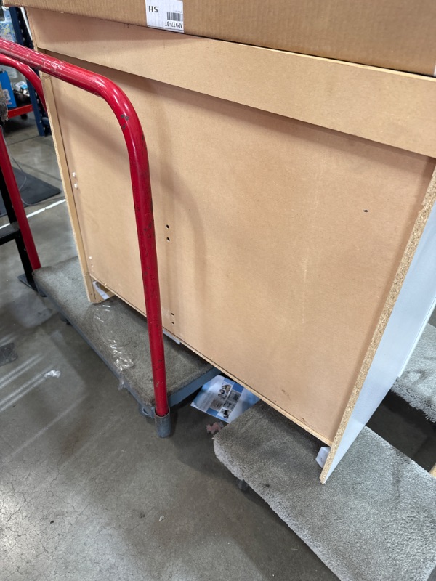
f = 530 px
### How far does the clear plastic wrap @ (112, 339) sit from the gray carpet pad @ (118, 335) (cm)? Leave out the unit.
2.4

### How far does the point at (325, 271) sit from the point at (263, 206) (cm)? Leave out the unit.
16.5

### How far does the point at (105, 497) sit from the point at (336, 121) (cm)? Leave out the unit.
105.3

